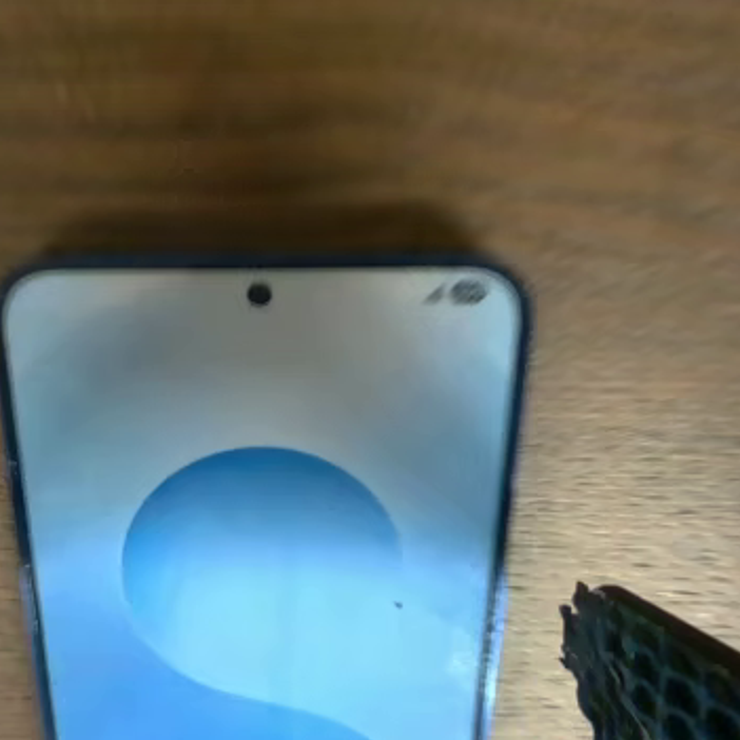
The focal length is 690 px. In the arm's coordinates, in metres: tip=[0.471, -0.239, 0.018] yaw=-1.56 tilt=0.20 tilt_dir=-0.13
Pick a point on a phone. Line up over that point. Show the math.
Phone: at (260, 412)
Where the gripper would land: (260, 569)
Gap right in the picture ≈ 0.000 m
Gap up in the picture ≈ 0.026 m
Picture right, in the arm's axes = (cos(yaw), sin(yaw)) = (cos(-1.56), sin(-1.56)) = (0.011, -1.000)
Picture up, in the arm's axes = (-sin(yaw), cos(yaw)) = (1.000, 0.011)
Move = gap right × picture right + gap up × picture up = 0.000 × (0.011, -1.000) + 0.026 × (1.000, 0.011) = (0.026, 0.000) m
Target = tip + move = (0.471, -0.239) + (0.026, 0.000) = (0.497, -0.239) m
Distance to move = √(0.026² + 0.000²) = 0.026 m
Lined up before the move (within 0.02 m)? 0.026 ≥ 0.02, so no
